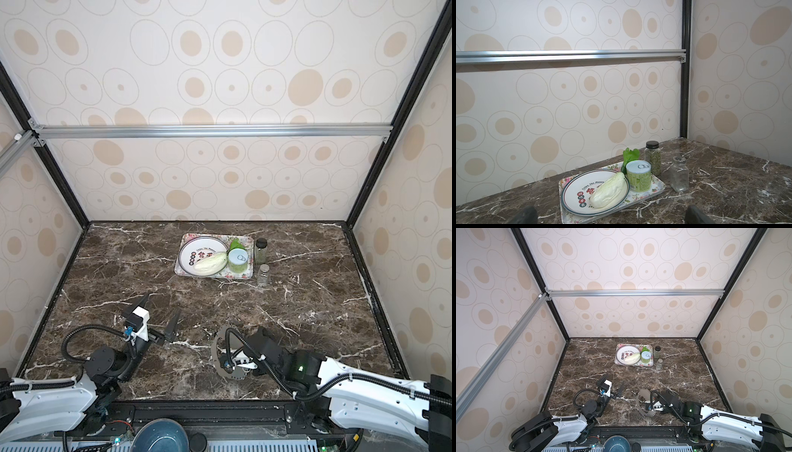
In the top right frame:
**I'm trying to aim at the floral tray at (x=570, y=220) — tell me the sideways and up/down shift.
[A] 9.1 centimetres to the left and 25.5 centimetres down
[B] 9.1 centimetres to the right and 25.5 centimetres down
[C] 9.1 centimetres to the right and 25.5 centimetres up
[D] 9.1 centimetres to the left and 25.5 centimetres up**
[A] 9.1 centimetres to the left and 25.5 centimetres down

